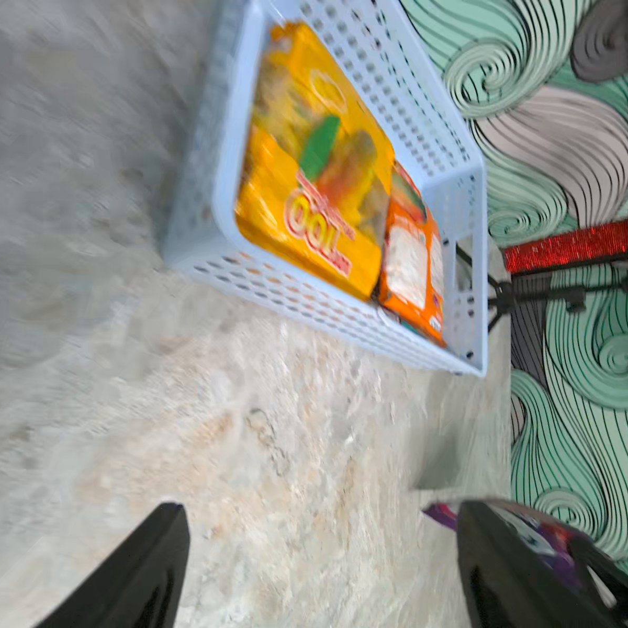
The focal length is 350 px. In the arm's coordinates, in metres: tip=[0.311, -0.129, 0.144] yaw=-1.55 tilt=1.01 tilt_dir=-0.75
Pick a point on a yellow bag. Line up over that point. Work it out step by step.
Yellow bag: at (318, 162)
Going straight down, the gripper lands at: (127, 455)
Error right in the image ≈ 0.080 m
Error up in the image ≈ 0.170 m
Image right, in the arm's axes = (cos(yaw), sin(yaw)) = (cos(-1.55), sin(-1.55)) = (0.021, -1.000)
Image up, in the arm's axes = (-sin(yaw), cos(yaw)) = (1.000, 0.021)
Move = error right · image right + error up · image up = 0.080 · (0.021, -1.000) + 0.170 · (1.000, 0.021) = (0.172, -0.076) m
New position = tip + move = (0.311, -0.129) + (0.172, -0.076) = (0.483, -0.205) m
Distance to move = √(0.172² + (-0.076)²) = 0.188 m
Lined up before the move (within 0.02 m)? 0.188 ≥ 0.02, so no
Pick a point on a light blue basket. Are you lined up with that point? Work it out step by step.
Light blue basket: at (367, 33)
Going straight down, the gripper lands at: (127, 455)
Error right in the image ≈ 0.142 m
Error up in the image ≈ 0.315 m
Image right, in the arm's axes = (cos(yaw), sin(yaw)) = (cos(-1.55), sin(-1.55)) = (0.021, -1.000)
Image up, in the arm's axes = (-sin(yaw), cos(yaw)) = (1.000, 0.021)
Move = error right · image right + error up · image up = 0.142 · (0.021, -1.000) + 0.315 · (1.000, 0.021) = (0.318, -0.135) m
New position = tip + move = (0.311, -0.129) + (0.318, -0.135) = (0.629, -0.264) m
Distance to move = √(0.318² + (-0.135)²) = 0.345 m
Lined up (within 0.02 m)? 0.345 ≥ 0.02, so no
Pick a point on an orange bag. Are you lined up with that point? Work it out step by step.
Orange bag: at (413, 249)
Going straight down, the gripper lands at: (127, 455)
Error right in the image ≈ 0.223 m
Error up in the image ≈ 0.156 m
Image right, in the arm's axes = (cos(yaw), sin(yaw)) = (cos(-1.55), sin(-1.55)) = (0.021, -1.000)
Image up, in the arm's axes = (-sin(yaw), cos(yaw)) = (1.000, 0.021)
Move = error right · image right + error up · image up = 0.223 · (0.021, -1.000) + 0.156 · (1.000, 0.021) = (0.161, -0.220) m
New position = tip + move = (0.311, -0.129) + (0.161, -0.220) = (0.472, -0.349) m
Distance to move = √(0.161² + (-0.220)²) = 0.273 m
Lined up (within 0.02 m)? 0.273 ≥ 0.02, so no
